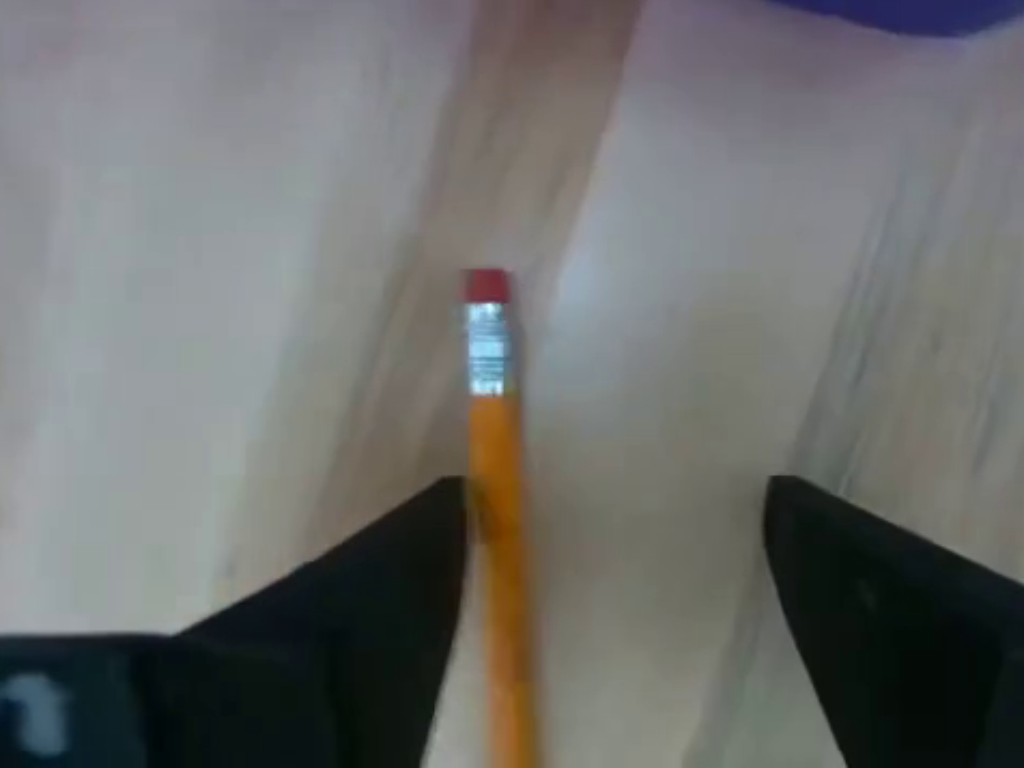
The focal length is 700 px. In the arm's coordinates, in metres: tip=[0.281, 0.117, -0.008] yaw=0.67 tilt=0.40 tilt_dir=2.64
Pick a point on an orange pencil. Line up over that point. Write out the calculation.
Orange pencil: at (495, 411)
Where the gripper would land: (624, 508)
Error right in the picture ≈ -0.020 m
Error up in the picture ≈ 0.015 m
Picture right, in the arm's axes = (cos(yaw), sin(yaw)) = (cos(0.67), sin(0.67)) = (0.784, 0.621)
Picture up, in the arm's axes = (-sin(yaw), cos(yaw)) = (-0.621, 0.784)
Move = error right · picture right + error up · picture up = -0.020 · (0.784, 0.621) + 0.015 · (-0.621, 0.784) = (-0.025, -0.001) m
New position = tip + move = (0.281, 0.117) + (-0.025, -0.001) = (0.256, 0.116) m
Length of the move = √((-0.025)² + (-0.001)²) = 0.025 m
Lined up to begin with (within 0.02 m)? 0.025 ≥ 0.02, so no
